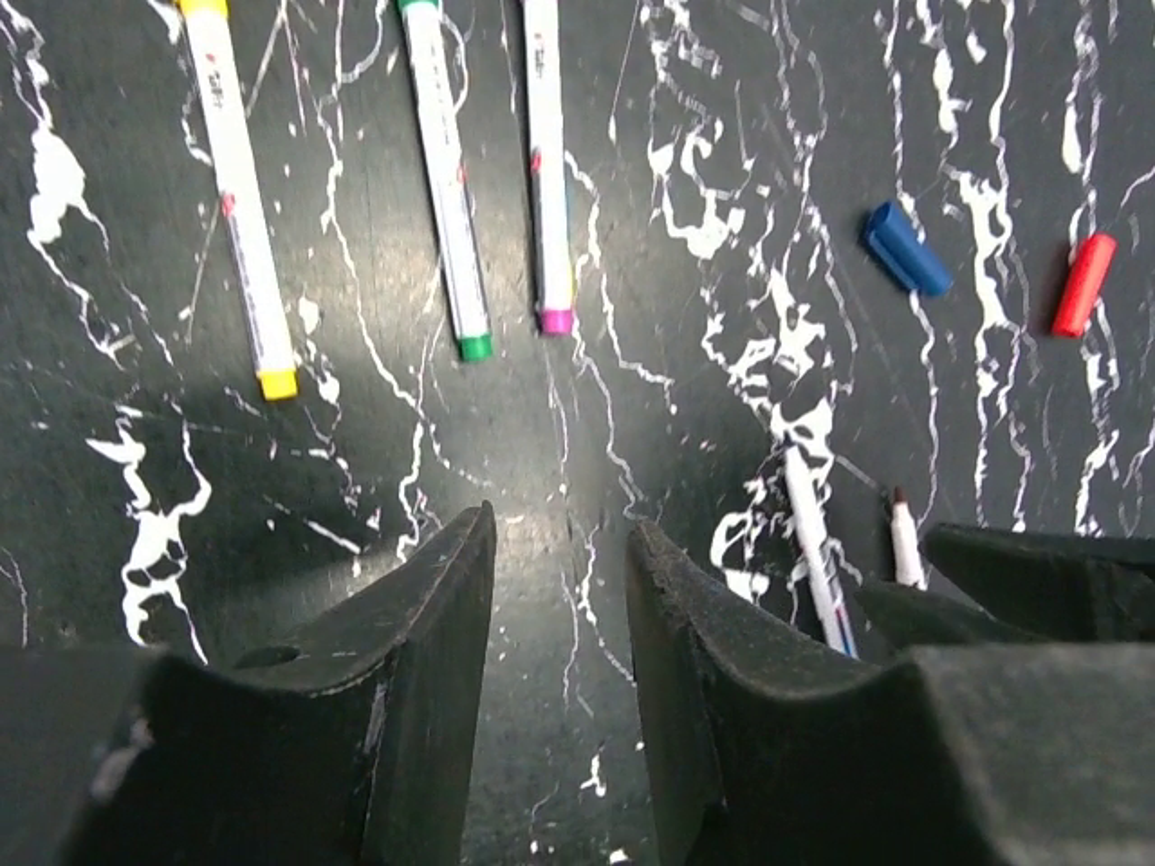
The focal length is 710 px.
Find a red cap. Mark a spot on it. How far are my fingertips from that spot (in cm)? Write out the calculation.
Where the fingertips would meet: pixel (556, 527), depth ≈ 14.9 cm
Red cap: pixel (1089, 271), depth ≈ 29.3 cm
Ahead = object depth - fingertip depth = 29.3 - 14.9 = 14.4 cm
Right of the fingertips ≈ 22.2 cm
Down from the fingertips ≈ -8.9 cm
Distance = √(ahead² + right² + down²) = √(14.4² + 22.2² + (-8.9)²) = 27.9 cm
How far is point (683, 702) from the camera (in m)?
0.072
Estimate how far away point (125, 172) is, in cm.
18.4
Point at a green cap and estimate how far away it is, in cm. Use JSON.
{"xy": [475, 347], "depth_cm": 21.2}
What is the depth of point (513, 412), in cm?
22.6
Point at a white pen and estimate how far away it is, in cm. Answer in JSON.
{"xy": [266, 302], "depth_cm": 19.1}
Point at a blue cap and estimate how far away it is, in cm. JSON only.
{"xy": [912, 262], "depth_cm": 26.3}
